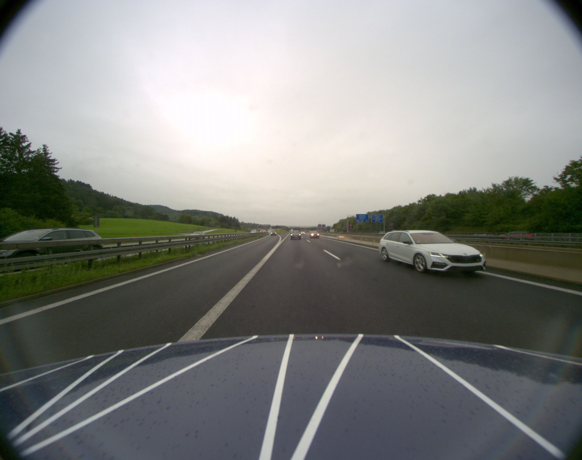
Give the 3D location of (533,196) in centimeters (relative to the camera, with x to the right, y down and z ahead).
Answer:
(4975, -729, 4220)

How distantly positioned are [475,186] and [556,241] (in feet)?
155

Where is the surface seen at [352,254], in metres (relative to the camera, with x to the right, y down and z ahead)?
(4.04, 1.46, 13.68)

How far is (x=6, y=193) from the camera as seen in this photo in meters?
33.9

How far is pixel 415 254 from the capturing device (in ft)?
25.3

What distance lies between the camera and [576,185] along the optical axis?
113ft

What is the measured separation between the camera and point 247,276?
300 inches

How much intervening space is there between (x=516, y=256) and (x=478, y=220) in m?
57.9

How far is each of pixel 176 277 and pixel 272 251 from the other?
928 centimetres

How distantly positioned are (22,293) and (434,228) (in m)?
77.9

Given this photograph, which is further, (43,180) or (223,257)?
(43,180)

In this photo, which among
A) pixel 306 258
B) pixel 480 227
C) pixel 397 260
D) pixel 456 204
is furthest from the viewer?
pixel 456 204

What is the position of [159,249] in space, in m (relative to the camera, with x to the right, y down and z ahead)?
(-7.46, 0.97, 11.46)

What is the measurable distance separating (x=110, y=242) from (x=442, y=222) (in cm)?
7194

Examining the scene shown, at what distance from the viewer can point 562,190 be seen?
33983 mm

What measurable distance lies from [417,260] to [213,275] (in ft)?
25.5

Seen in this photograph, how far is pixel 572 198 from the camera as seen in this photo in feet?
106

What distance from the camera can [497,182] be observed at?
165 ft

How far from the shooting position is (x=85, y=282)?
21.5ft

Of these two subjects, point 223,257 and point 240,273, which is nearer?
point 240,273

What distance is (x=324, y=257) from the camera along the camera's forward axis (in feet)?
40.2

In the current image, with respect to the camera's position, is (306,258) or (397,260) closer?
(397,260)

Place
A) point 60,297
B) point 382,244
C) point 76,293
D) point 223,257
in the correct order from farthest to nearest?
point 223,257 > point 382,244 > point 76,293 > point 60,297
